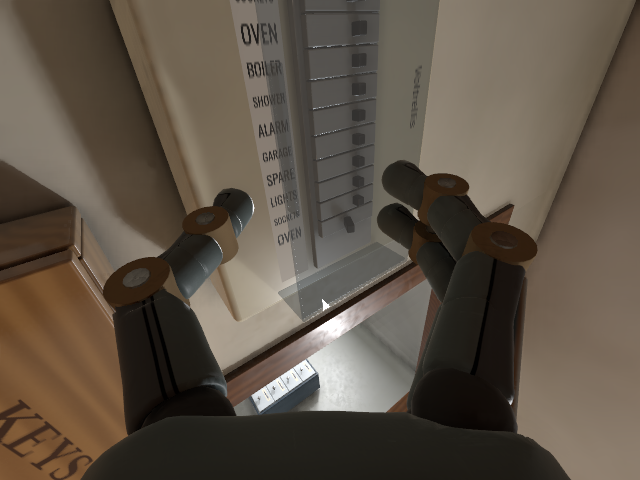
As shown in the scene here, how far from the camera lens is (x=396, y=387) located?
1885mm

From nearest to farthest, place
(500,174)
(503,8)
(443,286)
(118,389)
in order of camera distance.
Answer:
(443,286) < (118,389) < (503,8) < (500,174)

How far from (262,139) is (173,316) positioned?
0.519 feet

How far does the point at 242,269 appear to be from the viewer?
0.236m

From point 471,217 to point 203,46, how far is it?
167 mm

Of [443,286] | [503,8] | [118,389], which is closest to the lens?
[443,286]

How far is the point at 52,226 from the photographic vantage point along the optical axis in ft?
0.609

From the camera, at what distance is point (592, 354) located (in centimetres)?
101.6

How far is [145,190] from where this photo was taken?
23.9 centimetres

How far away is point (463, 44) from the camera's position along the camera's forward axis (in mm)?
389

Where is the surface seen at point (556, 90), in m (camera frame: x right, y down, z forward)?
(0.508, -0.321, 0.615)

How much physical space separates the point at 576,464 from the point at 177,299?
187.0cm

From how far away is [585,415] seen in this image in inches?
43.94

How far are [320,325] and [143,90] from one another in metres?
0.363

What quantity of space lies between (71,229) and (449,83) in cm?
46.0

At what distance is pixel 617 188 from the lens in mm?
806

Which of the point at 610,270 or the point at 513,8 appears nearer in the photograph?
the point at 513,8

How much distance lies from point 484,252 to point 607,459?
5.635 feet

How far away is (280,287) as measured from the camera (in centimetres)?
27.0

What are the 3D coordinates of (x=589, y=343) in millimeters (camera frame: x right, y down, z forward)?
(950, 365, 1010)

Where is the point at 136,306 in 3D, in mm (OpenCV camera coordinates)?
(-46, 17, 72)

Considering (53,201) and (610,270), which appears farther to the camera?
(610,270)

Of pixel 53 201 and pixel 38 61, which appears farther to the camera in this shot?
pixel 53 201
